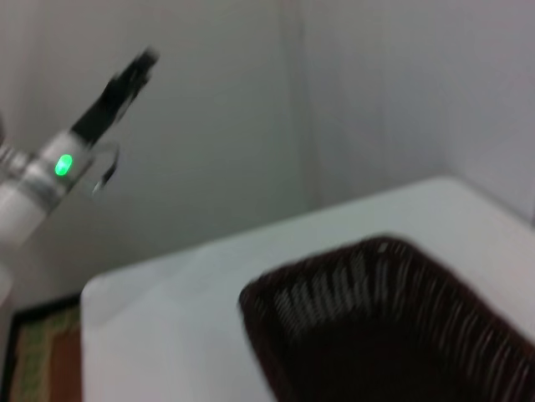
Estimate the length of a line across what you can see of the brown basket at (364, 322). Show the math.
True size ≈ 22.3 cm
Edges: (244, 319), (501, 319)
Size in the image = 501 - 244 = 257 px
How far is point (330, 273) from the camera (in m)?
0.529
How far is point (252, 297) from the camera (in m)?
0.482
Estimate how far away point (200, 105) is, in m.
1.063
